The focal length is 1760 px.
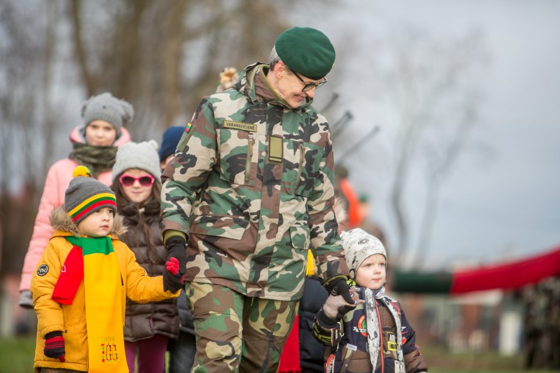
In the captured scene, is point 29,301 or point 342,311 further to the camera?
point 29,301

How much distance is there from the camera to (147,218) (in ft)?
38.0

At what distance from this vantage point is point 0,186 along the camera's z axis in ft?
214

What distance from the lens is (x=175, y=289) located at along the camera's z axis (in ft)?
30.8

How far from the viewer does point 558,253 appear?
30.5 m

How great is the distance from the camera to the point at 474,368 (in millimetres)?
31904

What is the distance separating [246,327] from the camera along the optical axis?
9711mm

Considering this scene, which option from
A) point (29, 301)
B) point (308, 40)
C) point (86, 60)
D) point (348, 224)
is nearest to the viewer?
point (308, 40)

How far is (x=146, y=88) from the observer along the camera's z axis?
51283mm

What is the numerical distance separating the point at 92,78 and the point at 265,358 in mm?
35651

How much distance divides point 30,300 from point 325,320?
2.73 meters

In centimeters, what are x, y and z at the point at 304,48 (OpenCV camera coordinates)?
(13, -75, 956)

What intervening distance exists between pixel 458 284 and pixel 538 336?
429 centimetres

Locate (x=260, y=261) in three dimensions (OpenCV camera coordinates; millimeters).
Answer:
(-104, 403, 9414)

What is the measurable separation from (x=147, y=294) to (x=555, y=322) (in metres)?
21.0

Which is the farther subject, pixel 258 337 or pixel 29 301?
pixel 29 301

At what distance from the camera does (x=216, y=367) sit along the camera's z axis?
9039mm

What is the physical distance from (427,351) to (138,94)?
10667 mm

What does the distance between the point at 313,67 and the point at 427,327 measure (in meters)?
57.8

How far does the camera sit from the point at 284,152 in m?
9.58

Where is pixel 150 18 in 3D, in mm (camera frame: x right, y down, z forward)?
(-3663, -4738, 49659)

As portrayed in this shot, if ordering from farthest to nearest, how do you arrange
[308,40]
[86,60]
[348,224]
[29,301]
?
[86,60]
[348,224]
[29,301]
[308,40]
